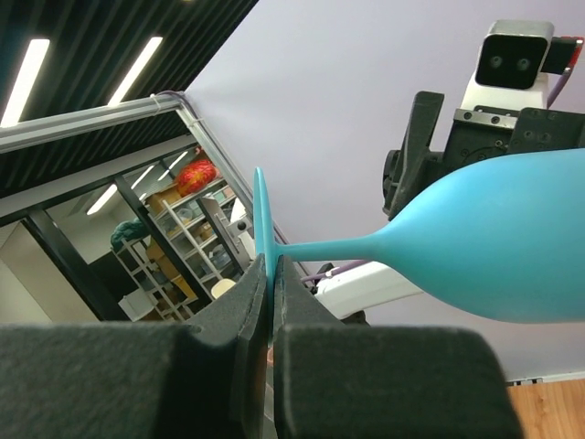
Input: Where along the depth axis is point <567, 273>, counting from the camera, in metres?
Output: Maybe 0.13 m.
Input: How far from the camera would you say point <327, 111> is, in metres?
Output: 0.73 m from the camera.
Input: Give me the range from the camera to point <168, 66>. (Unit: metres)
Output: The depth is 3.14 m.
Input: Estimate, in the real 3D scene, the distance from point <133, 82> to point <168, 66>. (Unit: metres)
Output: 0.35 m
